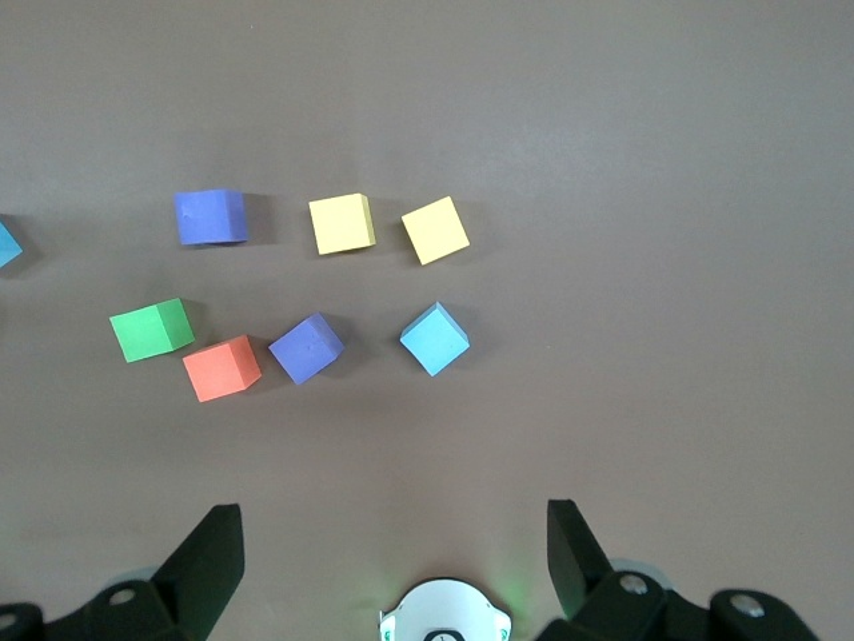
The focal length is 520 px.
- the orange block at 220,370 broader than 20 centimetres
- No
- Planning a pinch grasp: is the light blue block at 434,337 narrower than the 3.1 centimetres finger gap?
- No
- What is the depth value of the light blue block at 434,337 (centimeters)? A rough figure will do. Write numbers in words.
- Sixty-two centimetres
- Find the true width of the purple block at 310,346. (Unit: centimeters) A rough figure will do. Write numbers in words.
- Seven centimetres
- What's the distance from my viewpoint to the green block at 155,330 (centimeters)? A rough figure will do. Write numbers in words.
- Sixty-two centimetres
